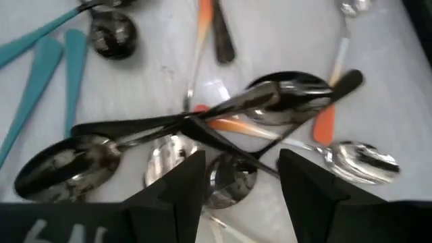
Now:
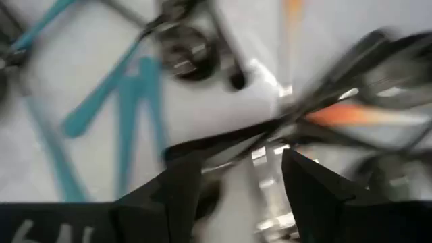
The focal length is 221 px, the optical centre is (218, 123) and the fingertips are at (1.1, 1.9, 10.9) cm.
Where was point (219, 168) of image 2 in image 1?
[123, 145]
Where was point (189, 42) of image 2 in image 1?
[116, 25]
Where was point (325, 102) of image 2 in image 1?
[219, 111]
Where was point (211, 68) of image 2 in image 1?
[131, 51]
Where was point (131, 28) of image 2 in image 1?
out of view
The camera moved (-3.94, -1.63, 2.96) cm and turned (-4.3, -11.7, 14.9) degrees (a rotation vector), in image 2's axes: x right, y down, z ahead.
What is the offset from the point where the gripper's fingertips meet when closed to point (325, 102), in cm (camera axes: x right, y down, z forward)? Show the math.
In image 1: (219, 111)
Lens distortion: small
With the camera's turn undone = (219, 111) rotated by (4.3, 11.7, -14.9) degrees = (259, 88)
Parallax in x = 259 − 325 = -66 px
Pixels from centre = 259 − 218 = 41 px
Depth = (focal length × move right − pixels from centre × move ahead) / parallax = (221 × (-3.94) − 41 × 2.96) / (-66) = (-870.74 − 121.36) / (-66) = -992.1 / (-66) = 15.0 cm
Right of the camera = (x − centre x) × depth / focal length = (325 − 218) × 15.0 / 221 = 7.3 cm
Down from the camera = (y − centre y) × depth / focal length = (102 − 123) × 15.0 / 221 = -1.4 cm
Offset = (right, down, depth) − fingertips = (7.3, -1.4, 15.0) − (1.1, 1.9, 10.9) = (6.2, -3.3, 4.1) cm
Between the fingers? no
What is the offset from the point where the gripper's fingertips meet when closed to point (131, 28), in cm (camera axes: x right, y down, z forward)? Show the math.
In image 1: out of view, so can't triangulate
Depth by eye ≈ 17.4 cm
Right of the camera = (x − centre x) × depth / focal length = (131 − 218) × 17.4 / 221 = -6.8 cm
Down from the camera = (y − centre y) × depth / focal length = (28 − 123) × 17.4 / 221 = -7.5 cm
Offset = (right, down, depth) − fingertips = (-6.8, -7.5, 17.4) − (1.1, 1.9, 10.9) = (-7.9, -9.4, 6.5) cm
Between the fingers? no
